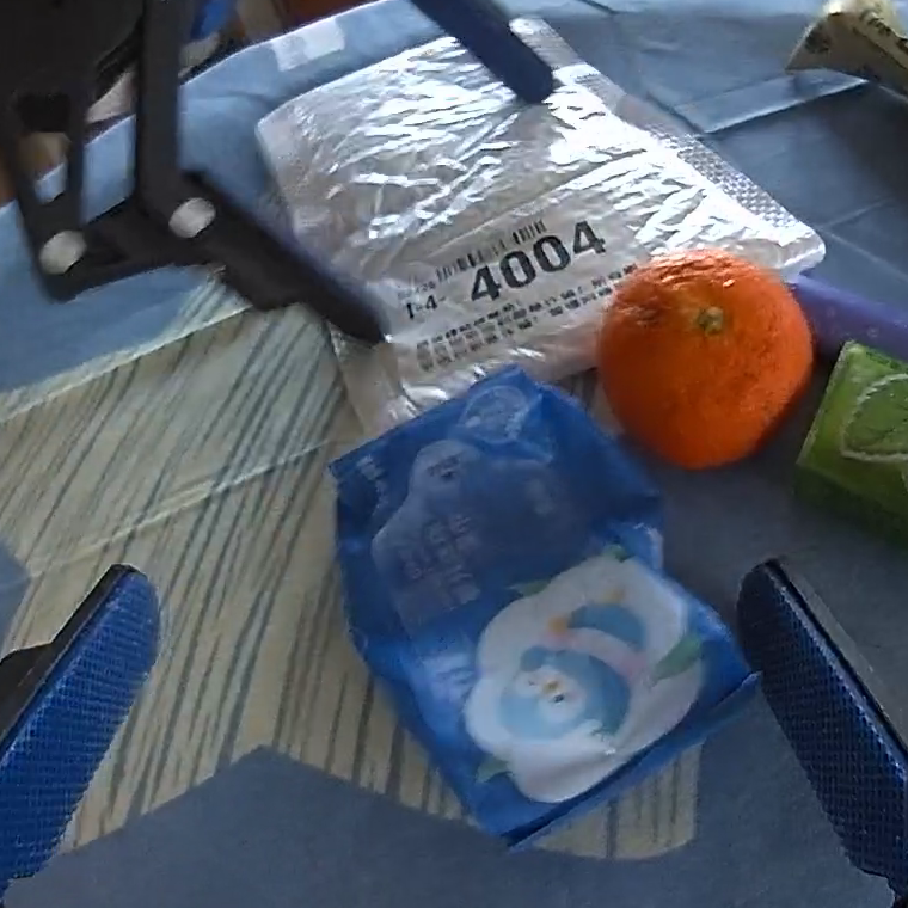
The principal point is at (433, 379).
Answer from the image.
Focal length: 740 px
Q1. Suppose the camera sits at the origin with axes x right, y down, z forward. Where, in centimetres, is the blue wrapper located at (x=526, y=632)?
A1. (1.3, 3.8, 10.7)

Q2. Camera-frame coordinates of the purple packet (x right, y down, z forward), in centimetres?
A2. (7.8, -1.2, 13.0)

